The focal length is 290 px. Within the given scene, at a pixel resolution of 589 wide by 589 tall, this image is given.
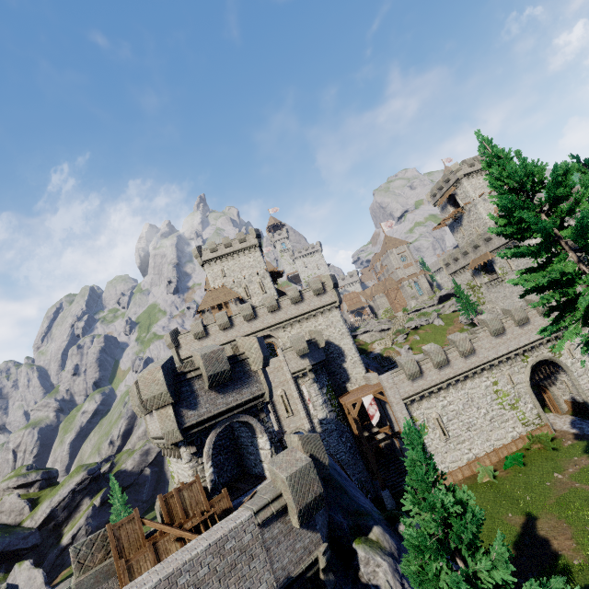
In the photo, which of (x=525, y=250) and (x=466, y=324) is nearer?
(x=525, y=250)

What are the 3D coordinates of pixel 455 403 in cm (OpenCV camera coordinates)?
(1561, 1060, 2862)

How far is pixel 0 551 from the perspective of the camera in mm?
42906

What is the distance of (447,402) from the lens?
28.6 metres

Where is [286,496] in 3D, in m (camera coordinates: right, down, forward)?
(-0.29, 7.49, 10.92)

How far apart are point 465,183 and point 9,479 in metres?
102

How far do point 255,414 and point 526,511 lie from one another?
20.4 metres

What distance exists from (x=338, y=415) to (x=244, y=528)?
22276 mm

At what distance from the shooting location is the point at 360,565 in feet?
39.7

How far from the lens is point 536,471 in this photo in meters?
24.1

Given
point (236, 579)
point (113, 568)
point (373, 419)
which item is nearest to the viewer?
point (236, 579)

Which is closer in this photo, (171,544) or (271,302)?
(171,544)

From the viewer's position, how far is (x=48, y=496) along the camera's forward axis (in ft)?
168

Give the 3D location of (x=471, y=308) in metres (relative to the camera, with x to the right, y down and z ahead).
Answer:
(32.75, 2.64, 54.44)

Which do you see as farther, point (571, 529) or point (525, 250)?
point (571, 529)

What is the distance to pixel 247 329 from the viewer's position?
115 feet

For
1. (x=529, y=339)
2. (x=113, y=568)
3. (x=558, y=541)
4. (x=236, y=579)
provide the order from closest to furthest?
1. (x=236, y=579)
2. (x=113, y=568)
3. (x=558, y=541)
4. (x=529, y=339)

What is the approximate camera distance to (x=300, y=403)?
29234 millimetres

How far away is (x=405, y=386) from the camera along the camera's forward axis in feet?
92.8

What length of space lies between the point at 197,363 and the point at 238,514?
7.40 metres

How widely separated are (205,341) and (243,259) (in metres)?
19.7

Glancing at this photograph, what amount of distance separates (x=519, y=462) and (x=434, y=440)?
663 centimetres

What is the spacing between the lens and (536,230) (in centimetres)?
1174
